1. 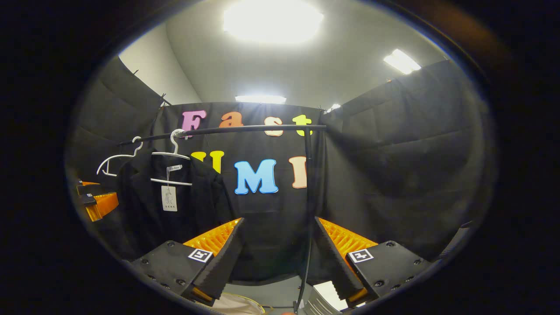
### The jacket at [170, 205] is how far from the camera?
32.2 centimeters from the camera.

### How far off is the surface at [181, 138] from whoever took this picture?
106.2 centimeters or so.

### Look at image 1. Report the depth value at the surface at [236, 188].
Looks like 104.8 centimeters.

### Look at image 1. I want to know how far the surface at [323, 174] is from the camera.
117.7 centimeters or so.

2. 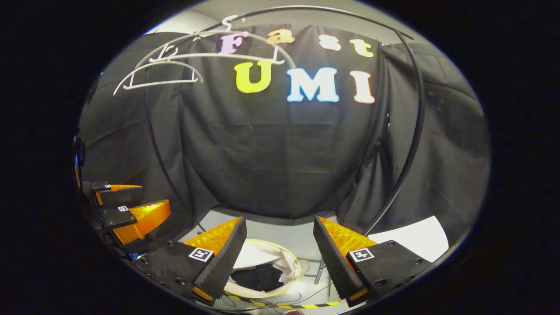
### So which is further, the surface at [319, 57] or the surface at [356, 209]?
Looks like the surface at [356, 209].

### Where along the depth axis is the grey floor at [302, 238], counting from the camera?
101.8 centimeters, roughly.

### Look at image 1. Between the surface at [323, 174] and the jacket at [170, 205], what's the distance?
Around 112.1 centimeters.

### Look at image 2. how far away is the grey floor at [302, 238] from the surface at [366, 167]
~85.8 centimeters

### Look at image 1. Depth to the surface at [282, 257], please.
93.7 centimeters or so.

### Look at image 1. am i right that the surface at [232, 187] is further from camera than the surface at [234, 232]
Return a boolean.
True

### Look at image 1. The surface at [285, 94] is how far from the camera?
About 262.1 centimeters.

